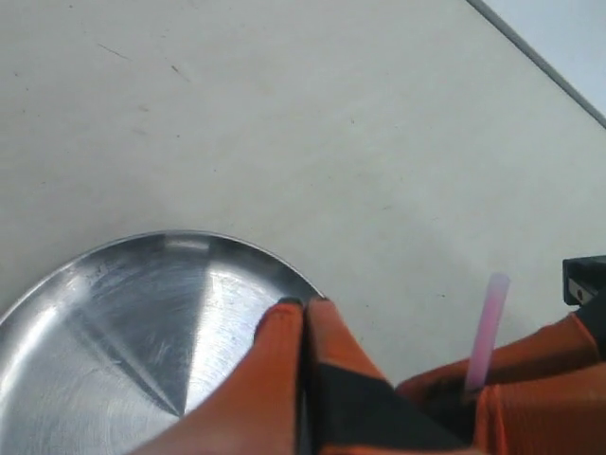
**Could you check if the spot at pixel (341, 214) is closer to the camera than 89cm?**
Yep

**Q: distance between the spot at pixel (240, 15) and the spot at pixel (447, 196), in cm? Tell me briefly.**
Roughly 29.7cm in a straight line.

**How far into the scene is the spot at pixel (240, 15), counting from the camera, in cm? Tell me briefly.**
The spot at pixel (240, 15) sits about 51.6cm away.

**Report the point-to-point distance between the spot at pixel (341, 214) and the spot at pixel (121, 101). (in cm) Tell me briefly.**
The distance is about 22.0cm.

**How far into the scene is the spot at pixel (294, 109), counting from the camera, in cm? Tell me briefly.**
It's roughly 47.3cm from the lens.

**At what distance from the camera does the spot at pixel (121, 101) appear, in cm? Tell me briefly.**
41.6cm from the camera.

**Which one is farther, camera-wise: the spot at pixel (110, 275) or the spot at pixel (447, 196)? Tell me briefly.**
The spot at pixel (447, 196) is farther.

**What is the distance between the spot at pixel (110, 275) and the spot at pixel (236, 271), measured point to point, in cm? Tell me briefly.**
The distance is about 8.9cm.

